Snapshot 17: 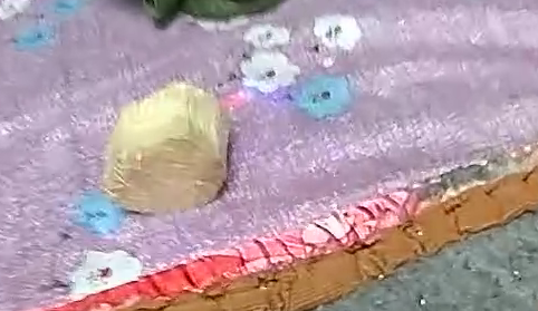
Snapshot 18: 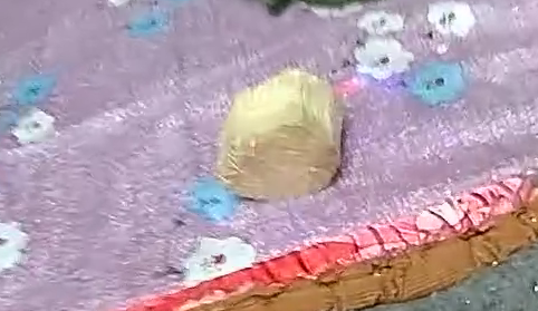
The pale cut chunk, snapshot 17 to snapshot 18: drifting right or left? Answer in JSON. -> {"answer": "right"}
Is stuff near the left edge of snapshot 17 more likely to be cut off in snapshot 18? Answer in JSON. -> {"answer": "no"}
